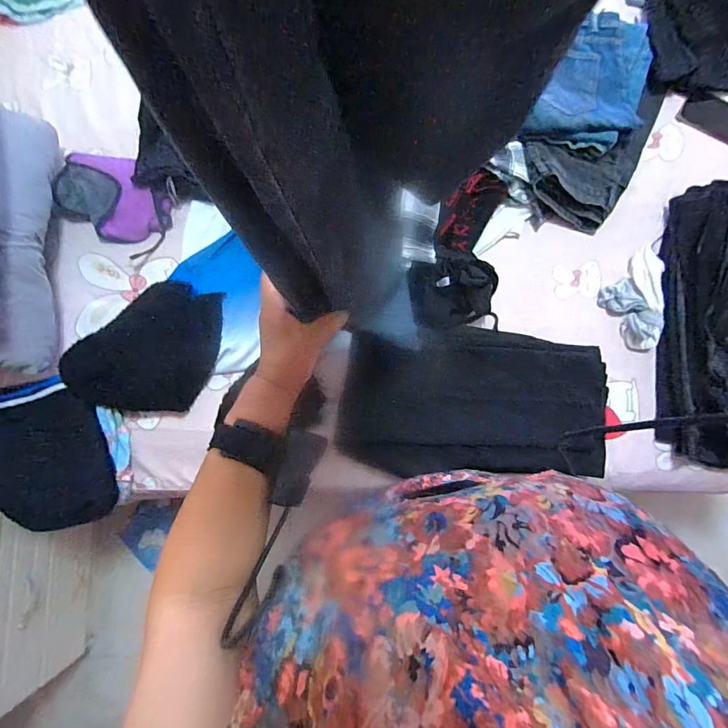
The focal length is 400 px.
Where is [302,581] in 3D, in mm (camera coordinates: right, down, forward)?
(-40, 143, 260)

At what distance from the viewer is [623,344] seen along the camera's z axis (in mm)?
770

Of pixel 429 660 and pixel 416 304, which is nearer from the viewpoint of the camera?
pixel 429 660

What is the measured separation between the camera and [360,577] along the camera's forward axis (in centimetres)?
22.7

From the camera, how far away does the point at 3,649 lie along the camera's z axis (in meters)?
0.878

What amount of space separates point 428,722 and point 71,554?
1262 millimetres

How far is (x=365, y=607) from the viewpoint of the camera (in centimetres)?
21.3

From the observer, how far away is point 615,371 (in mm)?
772

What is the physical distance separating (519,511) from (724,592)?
99mm

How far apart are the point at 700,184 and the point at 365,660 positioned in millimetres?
1059

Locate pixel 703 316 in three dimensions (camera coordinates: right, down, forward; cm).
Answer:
(62.4, -8.7, 72.9)

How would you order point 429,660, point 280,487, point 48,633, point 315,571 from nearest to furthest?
point 429,660
point 315,571
point 280,487
point 48,633

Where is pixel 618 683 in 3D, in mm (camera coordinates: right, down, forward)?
(104, 131, 162)

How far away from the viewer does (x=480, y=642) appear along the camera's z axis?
191mm

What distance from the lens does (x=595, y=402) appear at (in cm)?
72.4

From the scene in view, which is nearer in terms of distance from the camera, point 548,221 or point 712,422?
point 712,422

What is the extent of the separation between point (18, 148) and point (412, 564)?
0.964 metres

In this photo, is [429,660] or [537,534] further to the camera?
[537,534]

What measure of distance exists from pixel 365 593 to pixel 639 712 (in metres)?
0.124

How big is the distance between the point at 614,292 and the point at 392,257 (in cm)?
46.1

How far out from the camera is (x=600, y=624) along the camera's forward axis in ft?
0.591

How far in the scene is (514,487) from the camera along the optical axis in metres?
0.272

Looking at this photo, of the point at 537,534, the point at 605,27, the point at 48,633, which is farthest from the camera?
the point at 48,633
